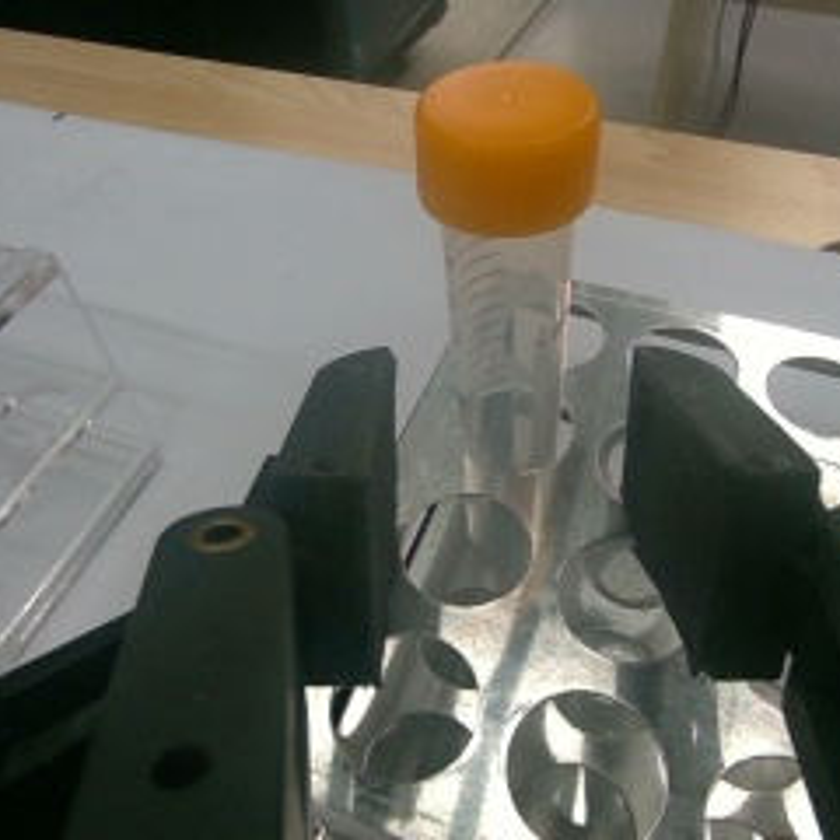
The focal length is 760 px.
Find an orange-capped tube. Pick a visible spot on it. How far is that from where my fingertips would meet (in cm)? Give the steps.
Where the fingertips would meet: pixel (517, 464), depth ≈ 11.2 cm
Orange-capped tube: pixel (505, 127), depth ≈ 8.0 cm
Forward = object depth − fingertip depth = 8.0 − 11.2 = -3.2 cm
Right of the fingertips ≈ -0.4 cm
Down from the fingertips ≈ -3.7 cm
Straight-line distance = √(forward² + right² + down²) = √((-3.2)² + (-0.4)² + (-3.7)²) = 4.9 cm
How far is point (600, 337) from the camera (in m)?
0.14
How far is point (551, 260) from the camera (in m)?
0.09
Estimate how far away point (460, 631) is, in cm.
10.1
